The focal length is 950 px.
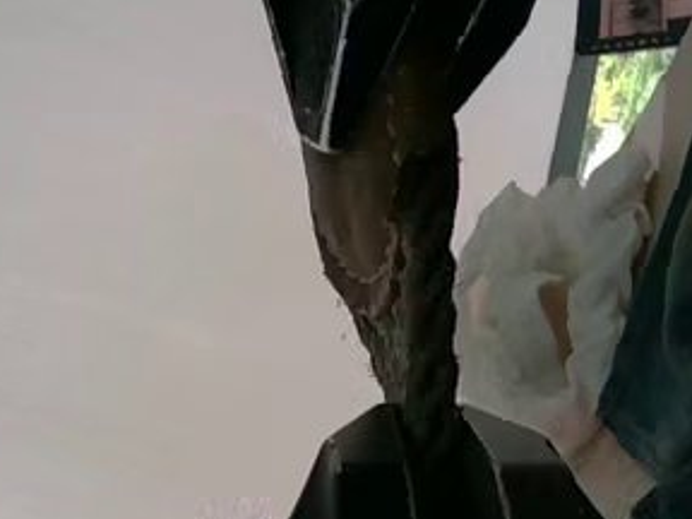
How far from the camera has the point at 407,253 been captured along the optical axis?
8.4 cm

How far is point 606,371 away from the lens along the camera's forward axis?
0.572 m

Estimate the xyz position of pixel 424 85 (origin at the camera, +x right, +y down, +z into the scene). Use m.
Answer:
(0.007, -0.015, 0.085)

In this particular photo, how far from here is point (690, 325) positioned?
42.5cm

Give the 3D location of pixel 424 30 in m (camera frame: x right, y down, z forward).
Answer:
(0.007, -0.020, 0.086)

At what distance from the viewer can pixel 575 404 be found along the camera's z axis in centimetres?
57.8

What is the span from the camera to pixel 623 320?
59.4 cm

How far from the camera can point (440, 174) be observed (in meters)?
0.085

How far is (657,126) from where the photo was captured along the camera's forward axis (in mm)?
686

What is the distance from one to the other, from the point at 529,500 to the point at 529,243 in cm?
61.5

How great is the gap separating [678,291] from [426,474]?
40.1cm

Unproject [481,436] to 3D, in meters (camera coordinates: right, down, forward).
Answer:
(0.011, 0.015, 0.078)

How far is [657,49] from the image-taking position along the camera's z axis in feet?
2.886

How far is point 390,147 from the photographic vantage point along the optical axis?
8.6 cm
